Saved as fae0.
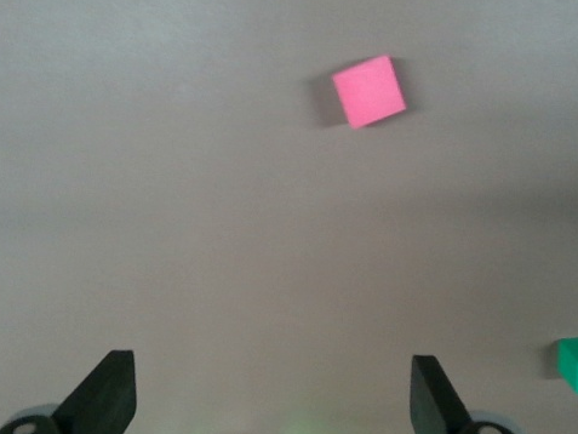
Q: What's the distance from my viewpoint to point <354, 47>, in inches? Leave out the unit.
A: 21
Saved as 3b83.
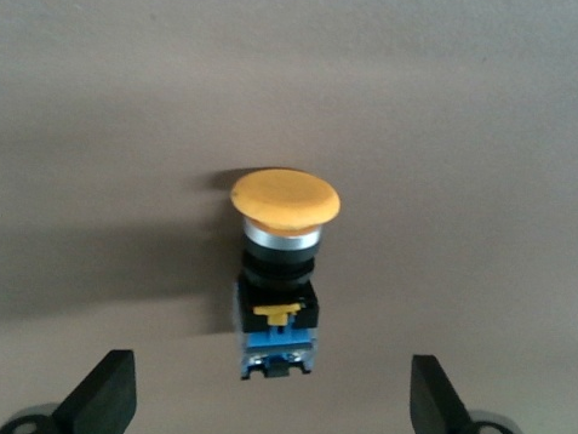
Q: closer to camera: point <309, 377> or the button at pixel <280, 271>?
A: button at pixel <280, 271>
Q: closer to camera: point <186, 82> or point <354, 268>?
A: point <186, 82>
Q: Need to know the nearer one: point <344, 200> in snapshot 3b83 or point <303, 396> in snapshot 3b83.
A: point <344, 200> in snapshot 3b83
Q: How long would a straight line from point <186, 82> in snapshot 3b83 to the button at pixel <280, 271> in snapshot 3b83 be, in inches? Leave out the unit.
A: 3
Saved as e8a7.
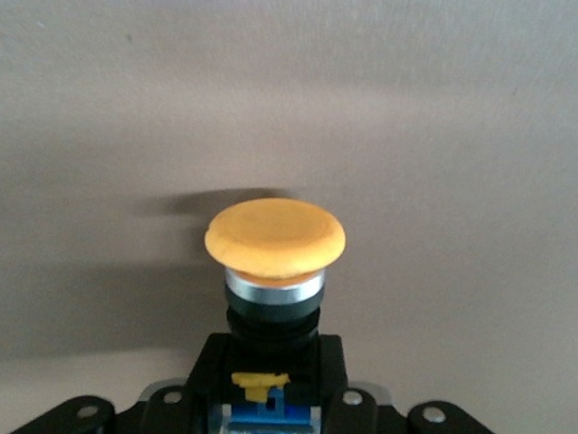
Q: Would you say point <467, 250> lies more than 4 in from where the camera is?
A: Yes
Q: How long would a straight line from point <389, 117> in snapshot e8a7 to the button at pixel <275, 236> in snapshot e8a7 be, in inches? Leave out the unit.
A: 2
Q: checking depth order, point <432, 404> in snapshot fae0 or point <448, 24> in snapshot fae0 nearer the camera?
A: point <432, 404> in snapshot fae0
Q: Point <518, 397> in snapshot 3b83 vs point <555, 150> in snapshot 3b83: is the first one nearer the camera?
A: No
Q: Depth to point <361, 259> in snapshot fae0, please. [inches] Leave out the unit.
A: 24
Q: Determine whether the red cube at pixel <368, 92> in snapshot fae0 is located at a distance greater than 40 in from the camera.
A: No
